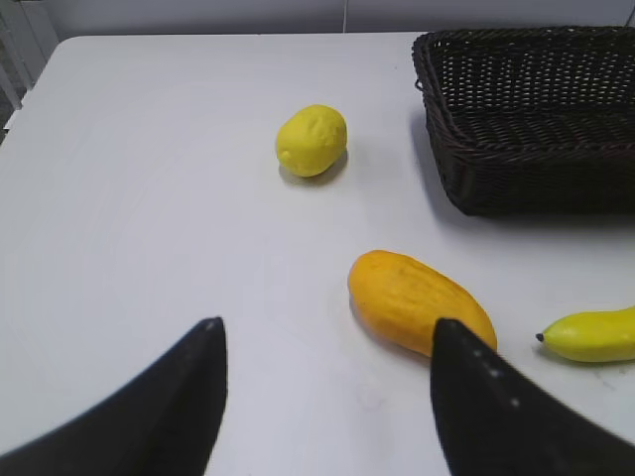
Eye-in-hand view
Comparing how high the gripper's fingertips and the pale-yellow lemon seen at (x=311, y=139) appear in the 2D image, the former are lower.
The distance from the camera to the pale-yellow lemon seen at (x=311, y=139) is 0.44 m.
